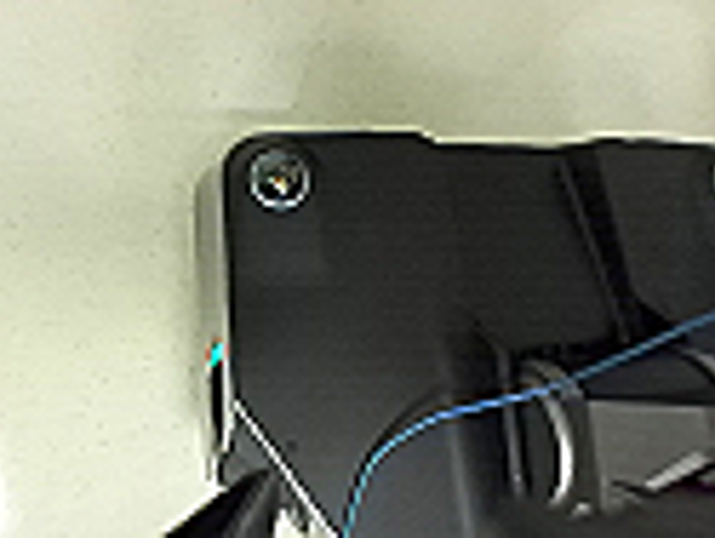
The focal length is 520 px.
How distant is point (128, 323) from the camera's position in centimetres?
69.2

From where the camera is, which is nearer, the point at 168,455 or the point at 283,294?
the point at 283,294

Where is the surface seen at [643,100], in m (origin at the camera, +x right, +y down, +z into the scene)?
(0.548, -0.324, 1.004)

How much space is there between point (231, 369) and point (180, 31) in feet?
1.90

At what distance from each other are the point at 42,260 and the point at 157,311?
161 mm

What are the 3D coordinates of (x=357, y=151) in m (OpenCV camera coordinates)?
(0.000, -0.115, 0.510)

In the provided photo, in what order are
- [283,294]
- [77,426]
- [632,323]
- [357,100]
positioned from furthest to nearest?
[357,100], [77,426], [632,323], [283,294]

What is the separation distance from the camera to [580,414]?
38.5cm

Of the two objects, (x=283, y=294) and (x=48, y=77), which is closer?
(x=283, y=294)

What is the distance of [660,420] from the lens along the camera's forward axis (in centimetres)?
34.1

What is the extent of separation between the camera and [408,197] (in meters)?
0.51

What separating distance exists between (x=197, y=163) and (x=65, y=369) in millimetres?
329

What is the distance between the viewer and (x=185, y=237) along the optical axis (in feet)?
2.39

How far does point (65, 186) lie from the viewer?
2.294ft

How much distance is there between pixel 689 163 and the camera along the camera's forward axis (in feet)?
2.03

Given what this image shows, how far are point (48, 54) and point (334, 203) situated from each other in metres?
0.53

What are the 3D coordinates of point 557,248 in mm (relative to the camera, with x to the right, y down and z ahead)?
(221, -22, 578)

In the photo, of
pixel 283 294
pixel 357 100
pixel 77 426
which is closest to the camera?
pixel 283 294

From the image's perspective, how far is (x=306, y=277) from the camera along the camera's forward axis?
0.47 metres

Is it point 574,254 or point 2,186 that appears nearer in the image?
point 574,254

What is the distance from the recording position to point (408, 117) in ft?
2.83

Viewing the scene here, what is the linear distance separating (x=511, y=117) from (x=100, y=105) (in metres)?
0.67

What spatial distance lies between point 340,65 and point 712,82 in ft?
2.54
